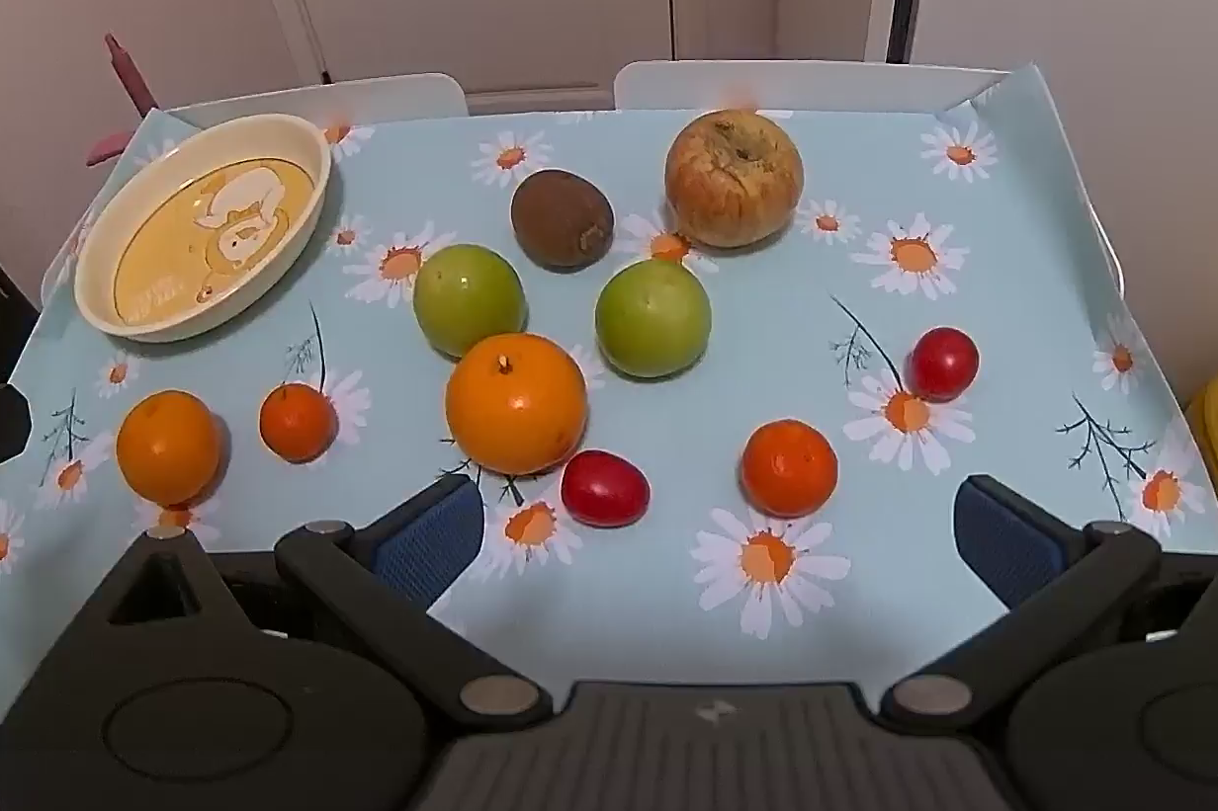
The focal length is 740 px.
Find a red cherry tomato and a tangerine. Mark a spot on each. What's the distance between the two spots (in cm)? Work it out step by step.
Red cherry tomato: pixel (601, 486), depth ~ 28.4 cm
Tangerine: pixel (513, 397), depth ~ 28.5 cm
Difference across the image ~ 5.0 cm
Depth difference = 28.5 - 28.4 = 0.1 cm
Total distance = sqrt(difference across the image**2 + depth difference**2) = sqrt(5.0**2 + 0.1**2) = 5.0 cm
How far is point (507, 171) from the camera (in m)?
0.443
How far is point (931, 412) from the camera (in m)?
0.333
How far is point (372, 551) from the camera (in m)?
0.091
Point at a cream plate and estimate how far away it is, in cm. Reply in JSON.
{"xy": [211, 223], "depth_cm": 41.3}
